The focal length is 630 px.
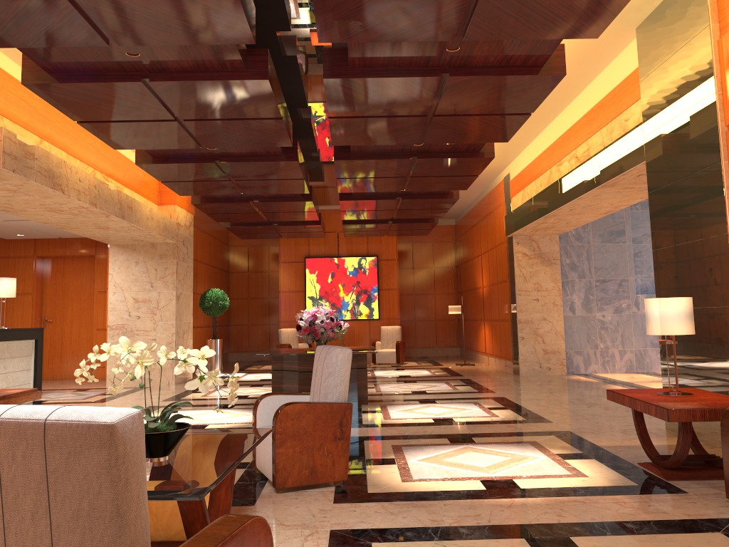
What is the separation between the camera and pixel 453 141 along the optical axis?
7.66 meters

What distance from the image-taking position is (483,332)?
15.4m

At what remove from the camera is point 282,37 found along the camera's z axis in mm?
6714

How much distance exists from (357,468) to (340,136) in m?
3.86

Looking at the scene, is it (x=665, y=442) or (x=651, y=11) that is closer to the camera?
(x=665, y=442)

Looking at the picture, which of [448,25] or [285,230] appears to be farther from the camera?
[285,230]

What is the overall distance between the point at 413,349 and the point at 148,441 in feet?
53.8

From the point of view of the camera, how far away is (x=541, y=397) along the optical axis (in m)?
9.00

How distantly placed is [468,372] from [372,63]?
9.15 m

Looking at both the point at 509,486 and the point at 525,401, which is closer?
the point at 509,486

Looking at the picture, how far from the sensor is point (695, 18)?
18.3ft

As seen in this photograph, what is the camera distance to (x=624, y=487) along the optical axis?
423 cm

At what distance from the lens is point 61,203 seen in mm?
8117

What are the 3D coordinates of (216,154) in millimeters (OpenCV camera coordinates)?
(-1971, -1239, 8377)

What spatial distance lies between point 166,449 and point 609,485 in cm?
296

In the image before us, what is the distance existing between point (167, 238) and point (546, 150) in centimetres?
696

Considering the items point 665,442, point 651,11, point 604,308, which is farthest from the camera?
point 604,308

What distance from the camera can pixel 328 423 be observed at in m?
4.42

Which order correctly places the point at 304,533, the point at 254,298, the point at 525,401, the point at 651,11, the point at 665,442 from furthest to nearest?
the point at 254,298 > the point at 525,401 > the point at 651,11 > the point at 665,442 > the point at 304,533

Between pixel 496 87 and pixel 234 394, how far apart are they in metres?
3.97

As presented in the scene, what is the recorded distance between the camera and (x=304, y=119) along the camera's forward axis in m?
9.47

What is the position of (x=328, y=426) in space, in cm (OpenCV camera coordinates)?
(-25, 125, 442)

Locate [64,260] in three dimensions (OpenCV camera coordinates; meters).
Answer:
(-6.64, 0.27, 13.97)
